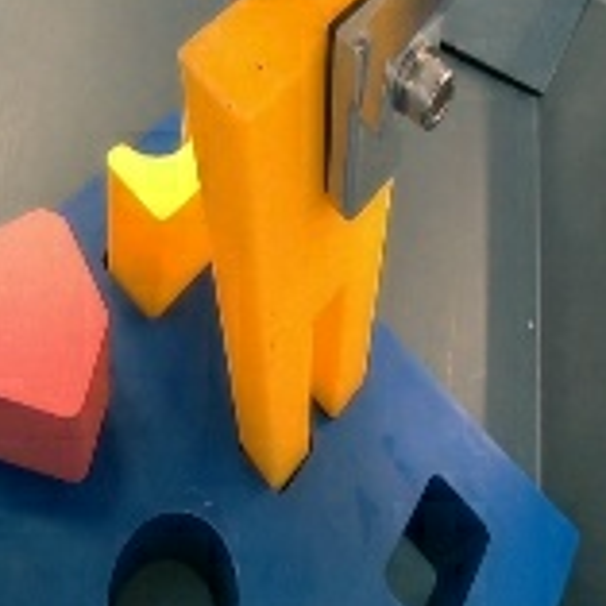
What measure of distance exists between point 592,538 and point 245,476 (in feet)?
0.549

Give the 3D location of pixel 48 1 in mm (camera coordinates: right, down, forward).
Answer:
(-160, -142, 365)

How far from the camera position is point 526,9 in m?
0.439

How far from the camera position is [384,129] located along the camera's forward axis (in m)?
0.135

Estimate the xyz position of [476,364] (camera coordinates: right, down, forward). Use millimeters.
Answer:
(97, 25, 340)

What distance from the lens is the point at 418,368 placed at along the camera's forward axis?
10.46 inches

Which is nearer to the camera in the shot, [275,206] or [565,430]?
[275,206]

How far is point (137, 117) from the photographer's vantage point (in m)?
0.346

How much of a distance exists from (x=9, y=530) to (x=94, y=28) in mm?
251

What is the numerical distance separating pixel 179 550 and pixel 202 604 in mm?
21

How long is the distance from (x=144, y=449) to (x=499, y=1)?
362 mm

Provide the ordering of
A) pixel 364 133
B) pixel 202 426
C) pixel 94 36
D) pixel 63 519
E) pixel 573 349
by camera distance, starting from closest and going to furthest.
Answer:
pixel 364 133 → pixel 63 519 → pixel 202 426 → pixel 573 349 → pixel 94 36

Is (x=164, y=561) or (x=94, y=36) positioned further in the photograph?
(x=94, y=36)

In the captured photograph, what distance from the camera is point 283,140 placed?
123mm

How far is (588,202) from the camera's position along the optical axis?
0.364 metres

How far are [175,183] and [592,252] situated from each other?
250 millimetres

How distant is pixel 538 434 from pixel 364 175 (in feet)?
0.775

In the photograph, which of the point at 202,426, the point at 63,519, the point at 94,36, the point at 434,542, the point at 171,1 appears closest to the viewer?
the point at 63,519

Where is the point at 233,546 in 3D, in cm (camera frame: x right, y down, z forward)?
(-2.5, 6.4, 21.6)

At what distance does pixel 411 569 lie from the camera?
277 mm

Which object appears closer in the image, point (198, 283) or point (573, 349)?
point (198, 283)

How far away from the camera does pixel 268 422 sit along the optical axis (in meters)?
0.200

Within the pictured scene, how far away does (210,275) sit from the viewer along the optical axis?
0.251 m
